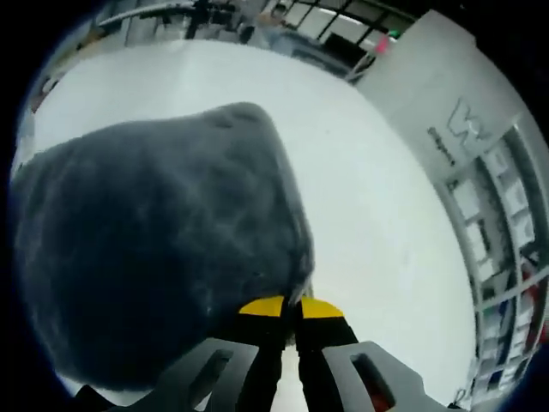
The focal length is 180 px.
What distance separates the point at (x=373, y=79) from the camera?
(a) 214.3 centimeters
(b) 354.0 centimeters
(a) 214.3 centimeters
Find the distance between the towel @ (x=154, y=249) and the camera.
(a) 8.9 centimeters
(b) 14.4 centimeters
(a) 8.9 centimeters
Depth estimate for the table @ (x=377, y=232), please.
(a) 37.5 centimeters
(b) 21.7 centimeters
(c) 64.9 centimeters
(b) 21.7 centimeters
Check whether the point at (x=421, y=233) lies at a greater depth than the point at (x=369, y=81).
(a) Yes
(b) No
(b) No
How far is the table @ (x=377, y=232) away from the point at (x=380, y=330)?
(a) 27.3 centimeters
(b) 12.5 centimeters
(c) 5.7 centimeters
(b) 12.5 centimeters
